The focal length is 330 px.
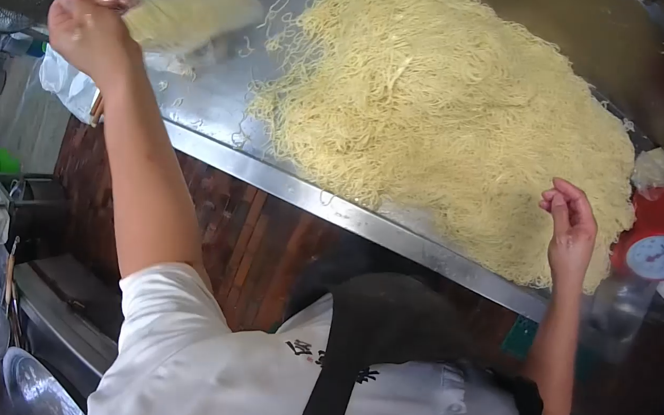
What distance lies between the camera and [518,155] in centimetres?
56.3

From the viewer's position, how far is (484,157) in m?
0.592

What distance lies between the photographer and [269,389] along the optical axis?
18.7 centimetres

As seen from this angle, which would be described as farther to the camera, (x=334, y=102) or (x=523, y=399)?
(x=334, y=102)

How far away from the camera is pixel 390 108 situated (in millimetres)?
595

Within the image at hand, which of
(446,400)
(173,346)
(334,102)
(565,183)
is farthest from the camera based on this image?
(334,102)

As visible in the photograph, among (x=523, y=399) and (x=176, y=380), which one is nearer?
(x=176, y=380)

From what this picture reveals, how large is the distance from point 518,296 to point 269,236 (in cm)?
116.1

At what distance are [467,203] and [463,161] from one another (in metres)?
0.082

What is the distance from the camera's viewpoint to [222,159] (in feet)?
2.303

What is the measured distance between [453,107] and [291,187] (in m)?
0.362

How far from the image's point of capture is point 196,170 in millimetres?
1564

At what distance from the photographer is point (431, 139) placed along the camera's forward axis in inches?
23.99

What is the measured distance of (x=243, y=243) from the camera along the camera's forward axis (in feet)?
5.100

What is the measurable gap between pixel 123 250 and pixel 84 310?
1111 millimetres

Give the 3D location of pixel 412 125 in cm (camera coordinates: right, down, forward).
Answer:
(15.5, -15.8, 60.4)

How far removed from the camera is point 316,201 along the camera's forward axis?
2.192ft

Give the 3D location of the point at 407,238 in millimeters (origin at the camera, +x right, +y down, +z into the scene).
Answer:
(153, 61, 645)

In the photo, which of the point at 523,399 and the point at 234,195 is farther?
the point at 234,195

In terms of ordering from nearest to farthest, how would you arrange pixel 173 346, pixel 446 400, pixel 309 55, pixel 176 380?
1. pixel 176 380
2. pixel 173 346
3. pixel 446 400
4. pixel 309 55

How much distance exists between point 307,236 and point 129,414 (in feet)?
4.592

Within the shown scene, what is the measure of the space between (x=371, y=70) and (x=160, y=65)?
496mm

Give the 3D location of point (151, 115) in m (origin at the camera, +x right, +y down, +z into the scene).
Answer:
(-0.174, -0.092, 0.274)
